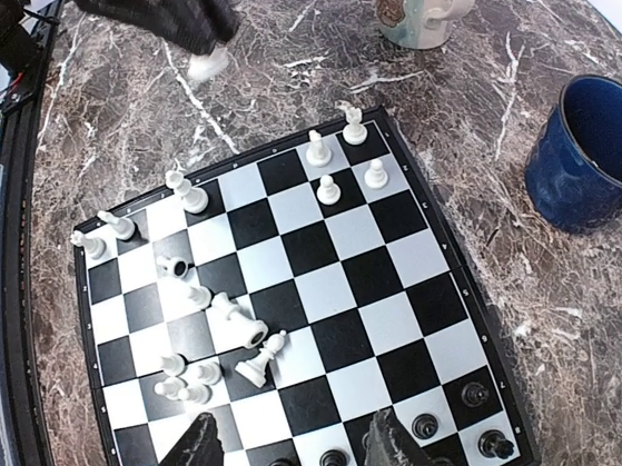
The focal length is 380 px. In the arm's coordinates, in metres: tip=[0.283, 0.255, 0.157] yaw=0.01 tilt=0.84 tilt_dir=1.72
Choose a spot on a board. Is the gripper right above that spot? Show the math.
Board: at (364, 278)
Going straight down, the gripper lands at: (328, 406)
Error right in the picture ≈ 0.025 m
Error up in the picture ≈ 0.079 m
Picture right, in the arm's axes = (cos(yaw), sin(yaw)) = (cos(0.01), sin(0.01)) = (1.000, 0.010)
Picture up, in the arm's axes = (-sin(yaw), cos(yaw)) = (-0.010, 1.000)
Move = error right · picture right + error up · picture up = 0.025 · (1.000, 0.010) + 0.079 · (-0.010, 1.000) = (0.024, 0.079) m
Target = tip + move = (0.283, 0.255) + (0.024, 0.079) = (0.307, 0.334) m
Length of the move = √(0.024² + 0.079²) = 0.083 m
Lined up (within 0.02 m)? 0.083 ≥ 0.02, so no
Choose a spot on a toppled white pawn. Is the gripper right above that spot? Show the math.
Toppled white pawn: at (95, 247)
Going straight down, the gripper lands at: (328, 406)
Error right in the picture ≈ -0.179 m
Error up in the picture ≈ 0.110 m
Picture right, in the arm's axes = (cos(yaw), sin(yaw)) = (cos(0.01), sin(0.01)) = (1.000, 0.010)
Picture up, in the arm's axes = (-sin(yaw), cos(yaw)) = (-0.010, 1.000)
Move = error right · picture right + error up · picture up = -0.179 · (1.000, 0.010) + 0.110 · (-0.010, 1.000) = (-0.180, 0.108) m
Target = tip + move = (0.283, 0.255) + (-0.180, 0.108) = (0.103, 0.363) m
Length of the move = √((-0.180)² + 0.108²) = 0.210 m
Lined up (within 0.02 m)? 0.210 ≥ 0.02, so no
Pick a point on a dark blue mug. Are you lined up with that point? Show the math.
Dark blue mug: at (584, 189)
Going straight down, the gripper lands at: (328, 406)
Error right in the picture ≈ 0.164 m
Error up in the picture ≈ 0.108 m
Picture right, in the arm's axes = (cos(yaw), sin(yaw)) = (cos(0.01), sin(0.01)) = (1.000, 0.010)
Picture up, in the arm's axes = (-sin(yaw), cos(yaw)) = (-0.010, 1.000)
Move = error right · picture right + error up · picture up = 0.164 · (1.000, 0.010) + 0.108 · (-0.010, 1.000) = (0.163, 0.110) m
Target = tip + move = (0.283, 0.255) + (0.163, 0.110) = (0.446, 0.365) m
Length of the move = √(0.163² + 0.110²) = 0.197 m
Lined up (within 0.02 m)? 0.197 ≥ 0.02, so no
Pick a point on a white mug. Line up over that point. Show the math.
White mug: at (418, 2)
Going straight down, the gripper lands at: (328, 406)
Error right in the picture ≈ 0.093 m
Error up in the picture ≈ 0.295 m
Picture right, in the arm's axes = (cos(yaw), sin(yaw)) = (cos(0.01), sin(0.01)) = (1.000, 0.010)
Picture up, in the arm's axes = (-sin(yaw), cos(yaw)) = (-0.010, 1.000)
Move = error right · picture right + error up · picture up = 0.093 · (1.000, 0.010) + 0.295 · (-0.010, 1.000) = (0.090, 0.296) m
Target = tip + move = (0.283, 0.255) + (0.090, 0.296) = (0.373, 0.551) m
Length of the move = √(0.090² + 0.296²) = 0.309 m
Lined up already (within 0.02 m)? 0.309 ≥ 0.02, so no
